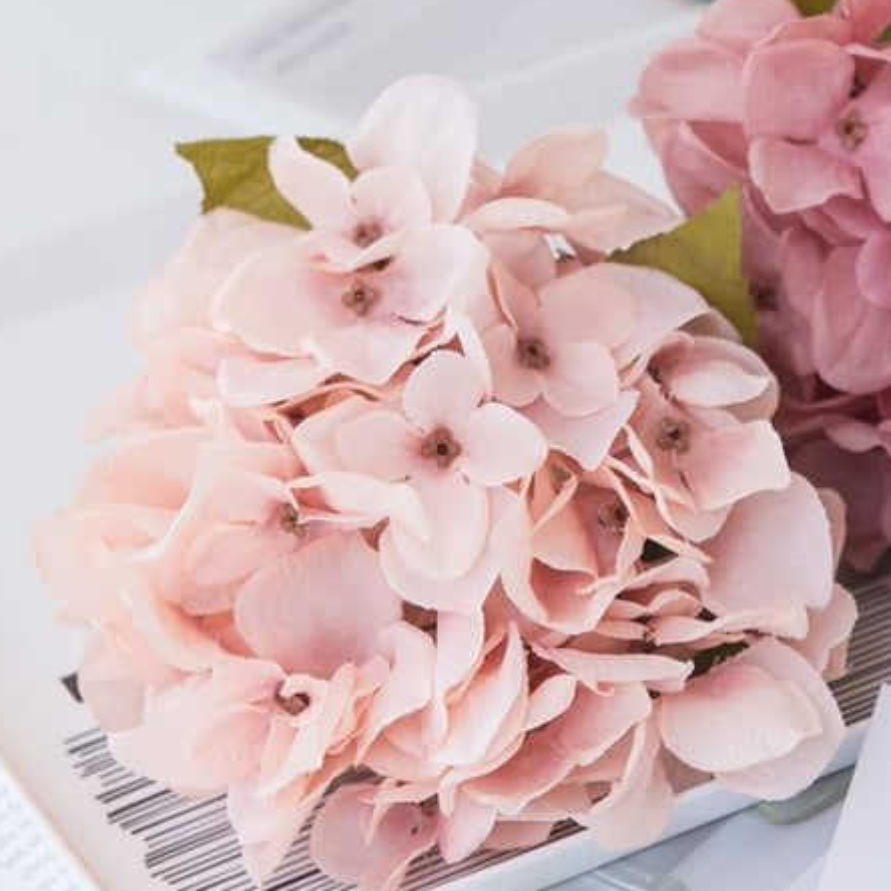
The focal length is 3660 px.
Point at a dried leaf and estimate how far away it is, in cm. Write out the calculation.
Pixel: (251, 173)
Edge pixels: (195, 171), (356, 175)
Apparent size = √((356 - 195)² + (175 - 171)²) = 161 px
True size ≈ 3.2 cm
Depth = focal length × true size / apparent size = 3660 × 3.2 / 161 = 72.7 cm
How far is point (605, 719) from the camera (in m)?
0.69
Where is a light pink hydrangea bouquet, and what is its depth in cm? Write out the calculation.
Pixel: (442, 512)
Edge pixels: (171, 265), (779, 795)
Apparent size = √((779 - 171)² + (795 - 265)²) = 807 px
True size ≈ 15.3 cm
Depth = focal length × true size / apparent size = 3660 × 15.3 / 807 = 69.4 cm
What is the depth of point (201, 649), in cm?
69.2
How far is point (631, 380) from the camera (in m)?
0.70
